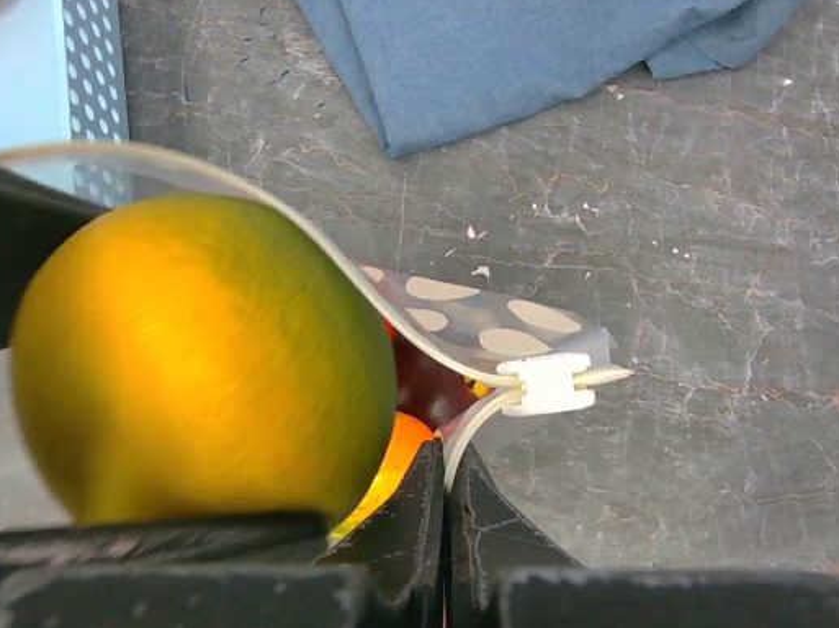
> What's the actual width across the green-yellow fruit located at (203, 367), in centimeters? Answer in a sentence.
The breadth of the green-yellow fruit located at (203, 367) is about 6.9 centimeters.
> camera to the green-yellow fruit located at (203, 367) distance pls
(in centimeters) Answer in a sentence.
In camera coordinates, the green-yellow fruit located at (203, 367) has a depth of 9.9 centimeters.
